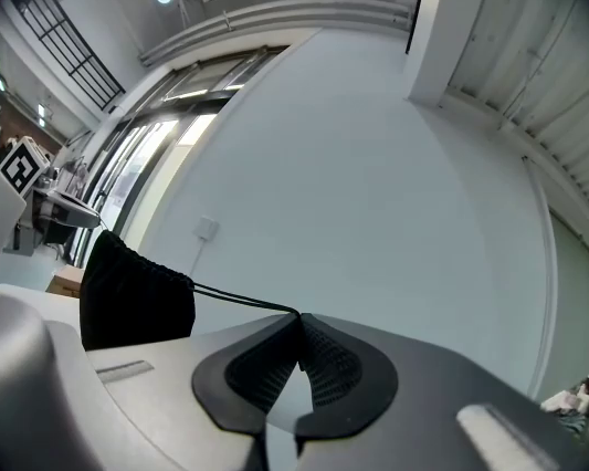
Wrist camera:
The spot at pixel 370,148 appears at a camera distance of 680 millimeters.
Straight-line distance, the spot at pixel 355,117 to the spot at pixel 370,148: 244 millimeters.
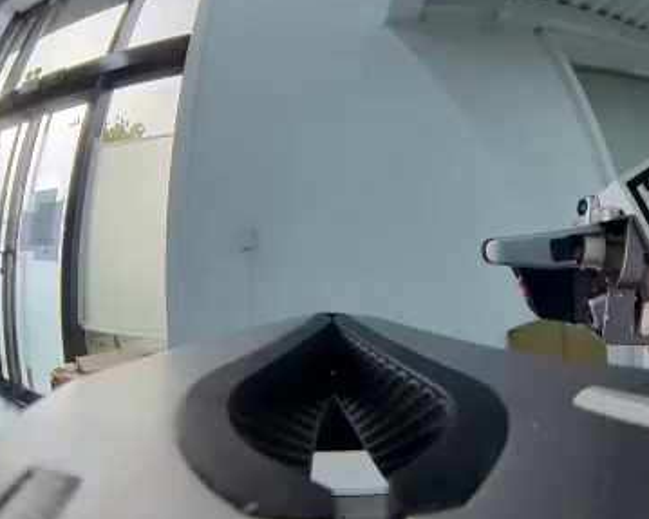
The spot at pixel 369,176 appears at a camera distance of 1135 millimeters.
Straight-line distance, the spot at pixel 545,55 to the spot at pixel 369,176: 1532 millimeters.
